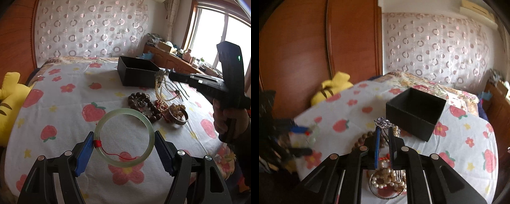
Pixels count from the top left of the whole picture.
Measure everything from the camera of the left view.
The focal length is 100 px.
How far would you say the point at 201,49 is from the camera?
52.54 inches

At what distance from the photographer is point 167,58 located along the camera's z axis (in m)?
1.616

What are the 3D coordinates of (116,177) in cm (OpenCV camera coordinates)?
(-1.3, 10.2, 11.2)

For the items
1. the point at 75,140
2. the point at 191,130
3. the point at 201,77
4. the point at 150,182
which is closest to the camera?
the point at 150,182

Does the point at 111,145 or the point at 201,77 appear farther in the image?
the point at 201,77

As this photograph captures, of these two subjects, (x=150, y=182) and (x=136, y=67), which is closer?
(x=150, y=182)

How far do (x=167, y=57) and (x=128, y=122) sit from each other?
180.6 cm

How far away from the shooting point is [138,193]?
0.315ft

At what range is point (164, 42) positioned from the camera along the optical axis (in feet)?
6.199

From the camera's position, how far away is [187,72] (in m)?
1.292

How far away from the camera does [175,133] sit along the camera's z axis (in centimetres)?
19.2

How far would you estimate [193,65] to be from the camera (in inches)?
49.03

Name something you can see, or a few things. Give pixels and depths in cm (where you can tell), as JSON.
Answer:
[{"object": "pale green jade bangle", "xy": [123, 138]}, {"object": "box", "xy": [138, 73], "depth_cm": 27.5}, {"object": "pearl strand", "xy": [156, 91]}, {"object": "flowered bedspread", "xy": [66, 109], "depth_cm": 18.7}, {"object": "dark wooden bead bracelet", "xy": [141, 101]}, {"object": "silver bangle", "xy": [177, 116]}]

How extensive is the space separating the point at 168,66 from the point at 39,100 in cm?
184.3

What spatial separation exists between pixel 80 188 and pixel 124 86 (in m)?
0.269

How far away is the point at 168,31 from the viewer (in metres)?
1.679

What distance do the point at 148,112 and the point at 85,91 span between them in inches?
6.44

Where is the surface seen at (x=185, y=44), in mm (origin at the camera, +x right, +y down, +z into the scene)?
(1193, -1177, 1559)
